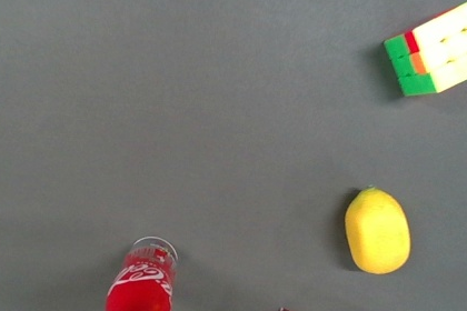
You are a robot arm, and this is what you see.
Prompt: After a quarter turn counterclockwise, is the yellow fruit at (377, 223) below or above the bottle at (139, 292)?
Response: Above.

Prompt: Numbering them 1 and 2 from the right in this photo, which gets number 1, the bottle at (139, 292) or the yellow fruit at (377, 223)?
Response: The yellow fruit.

